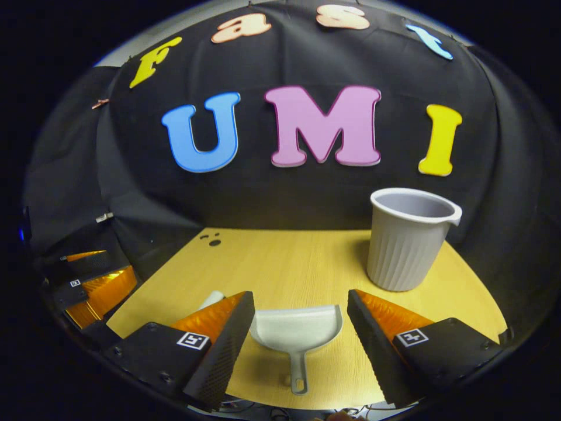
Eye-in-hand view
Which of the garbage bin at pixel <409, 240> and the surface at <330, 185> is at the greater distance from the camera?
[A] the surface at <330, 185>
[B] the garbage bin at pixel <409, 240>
[A] the surface at <330, 185>
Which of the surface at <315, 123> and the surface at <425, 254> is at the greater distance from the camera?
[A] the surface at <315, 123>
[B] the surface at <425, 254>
[A] the surface at <315, 123>
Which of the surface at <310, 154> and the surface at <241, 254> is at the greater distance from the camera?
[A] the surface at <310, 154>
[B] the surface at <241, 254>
[B] the surface at <241, 254>
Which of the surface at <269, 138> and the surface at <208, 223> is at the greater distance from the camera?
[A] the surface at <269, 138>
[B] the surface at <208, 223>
[B] the surface at <208, 223>
